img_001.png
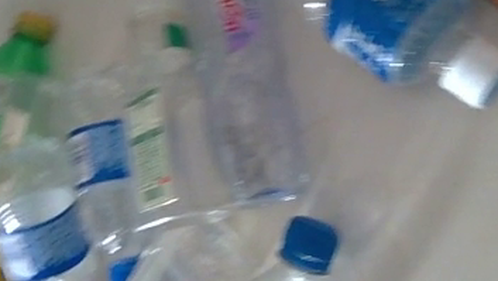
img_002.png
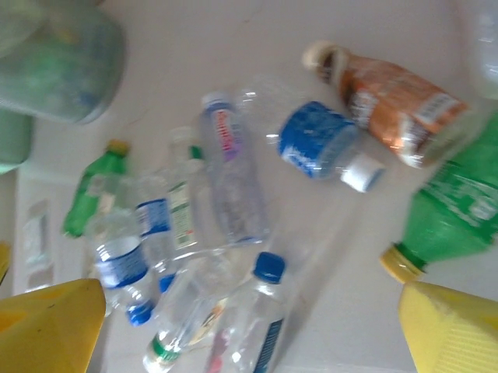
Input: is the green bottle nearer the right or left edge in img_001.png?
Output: Left
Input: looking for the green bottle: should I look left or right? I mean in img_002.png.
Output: Left
